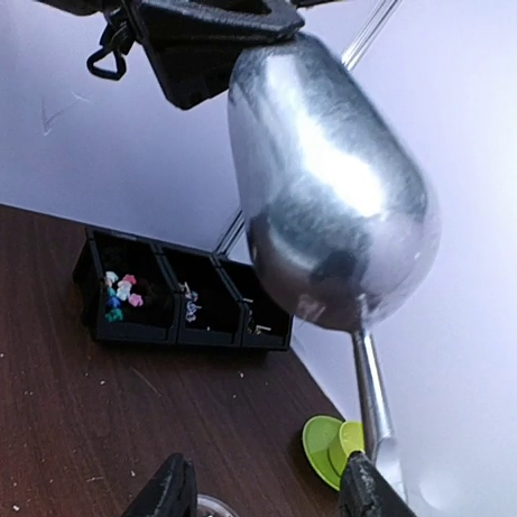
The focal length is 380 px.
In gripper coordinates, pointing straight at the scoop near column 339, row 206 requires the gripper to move up.
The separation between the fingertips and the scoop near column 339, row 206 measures 2.8 in.
